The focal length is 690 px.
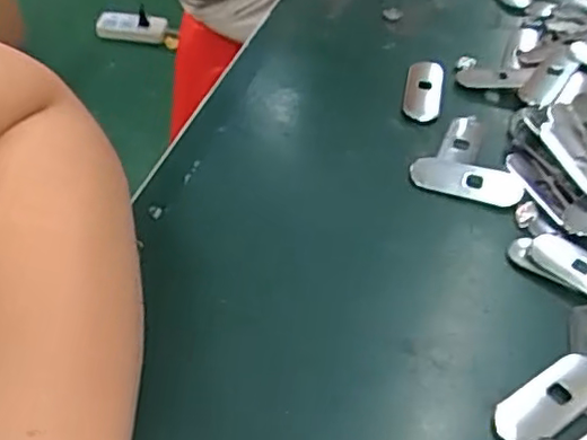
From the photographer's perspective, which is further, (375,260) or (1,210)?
(375,260)

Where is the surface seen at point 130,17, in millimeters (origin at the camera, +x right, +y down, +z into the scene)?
(-371, -461, 1565)

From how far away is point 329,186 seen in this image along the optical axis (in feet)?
1.101

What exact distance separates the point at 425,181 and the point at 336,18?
0.139 m

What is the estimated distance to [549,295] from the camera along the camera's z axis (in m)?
0.292

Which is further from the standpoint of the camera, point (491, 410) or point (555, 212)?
point (555, 212)

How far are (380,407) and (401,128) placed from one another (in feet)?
0.529

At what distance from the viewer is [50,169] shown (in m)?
0.239

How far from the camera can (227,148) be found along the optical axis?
1.135 ft

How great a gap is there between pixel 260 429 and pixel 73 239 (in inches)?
3.71

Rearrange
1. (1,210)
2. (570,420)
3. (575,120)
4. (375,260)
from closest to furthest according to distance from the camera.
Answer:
(1,210), (570,420), (375,260), (575,120)

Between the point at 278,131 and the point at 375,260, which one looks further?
the point at 278,131

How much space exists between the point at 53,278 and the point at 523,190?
0.214m

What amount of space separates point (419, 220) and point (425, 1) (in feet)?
0.615

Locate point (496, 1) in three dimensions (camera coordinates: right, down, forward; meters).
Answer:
(0.128, -0.138, 0.447)

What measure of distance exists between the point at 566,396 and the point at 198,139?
0.204m

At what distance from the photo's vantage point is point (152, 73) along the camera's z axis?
5.465 ft

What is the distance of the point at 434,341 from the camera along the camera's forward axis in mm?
276

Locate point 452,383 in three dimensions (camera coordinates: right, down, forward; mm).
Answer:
(59, 61, 263)

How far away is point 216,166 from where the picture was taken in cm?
33.7

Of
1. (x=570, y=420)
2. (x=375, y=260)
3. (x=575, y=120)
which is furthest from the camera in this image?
(x=575, y=120)

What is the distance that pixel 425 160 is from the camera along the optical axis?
0.340m

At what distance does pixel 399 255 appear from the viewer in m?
0.306
